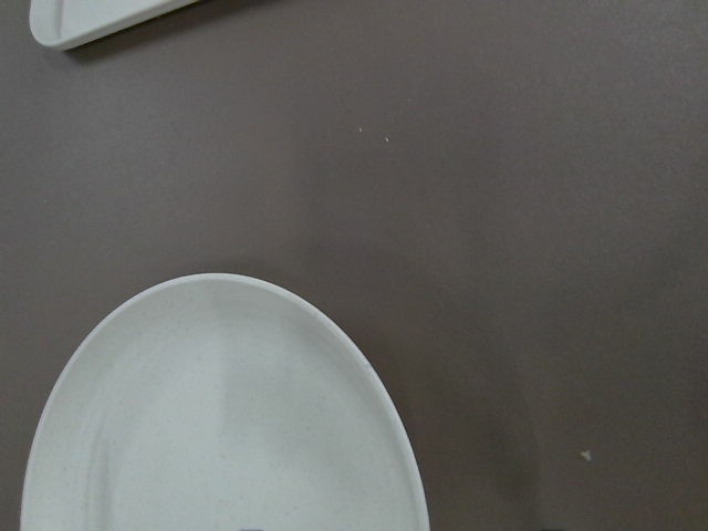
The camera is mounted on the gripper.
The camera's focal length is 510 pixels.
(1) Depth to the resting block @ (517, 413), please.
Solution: I'd need a view that shows the resting block, and this one doesn't.
